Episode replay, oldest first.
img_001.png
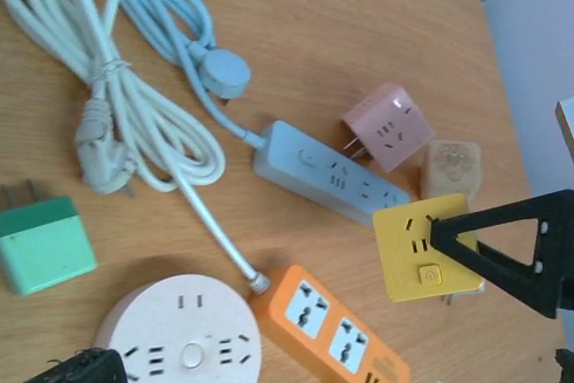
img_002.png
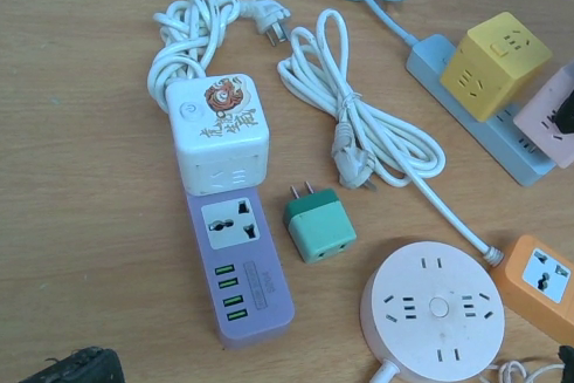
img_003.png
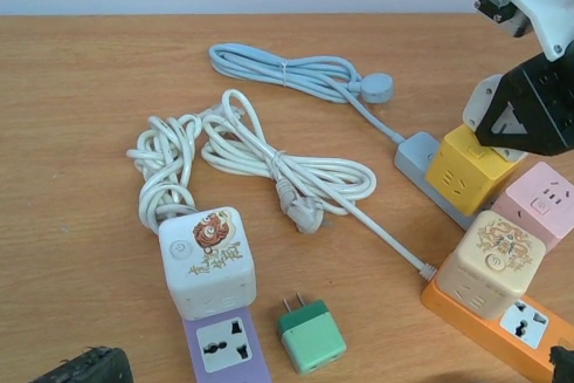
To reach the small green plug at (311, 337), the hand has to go left.
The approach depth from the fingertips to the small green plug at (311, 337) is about 201 millimetres.
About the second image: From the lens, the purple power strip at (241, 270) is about 302 millimetres away.
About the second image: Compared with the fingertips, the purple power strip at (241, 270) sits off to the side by 64 millimetres left.
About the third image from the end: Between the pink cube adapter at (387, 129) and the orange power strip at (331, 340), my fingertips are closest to the orange power strip.
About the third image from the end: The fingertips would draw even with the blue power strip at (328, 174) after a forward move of 302 millimetres.
